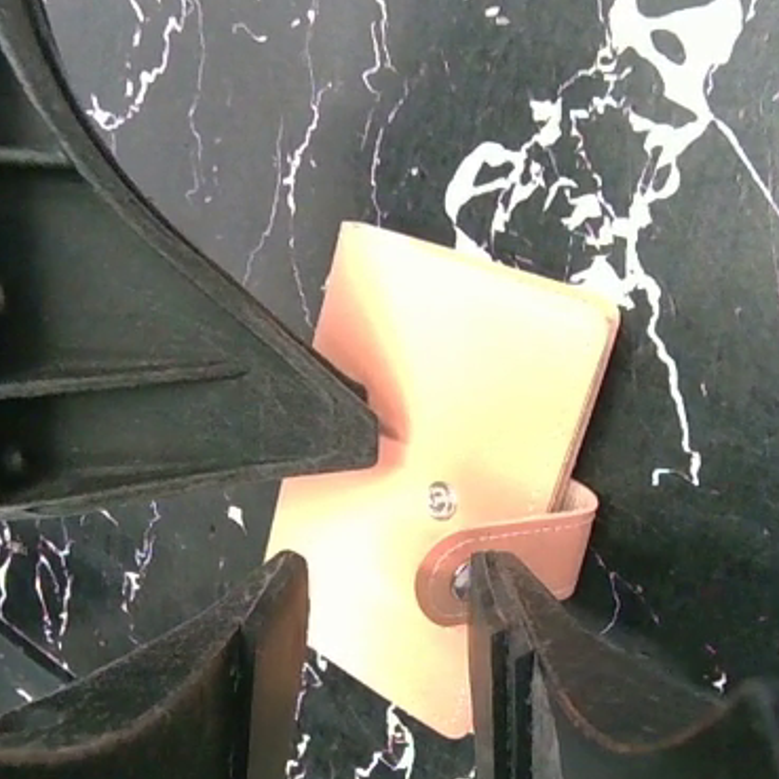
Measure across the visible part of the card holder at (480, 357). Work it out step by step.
Actual span ≈ 10.7 cm
Edge pixels: (389, 700), (492, 265)
Apparent span = sqrt((492 - 389)^2 + (700 - 265)^2) = 447 px
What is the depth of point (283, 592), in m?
0.12
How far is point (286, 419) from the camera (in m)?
0.17
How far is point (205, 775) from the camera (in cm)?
7.9
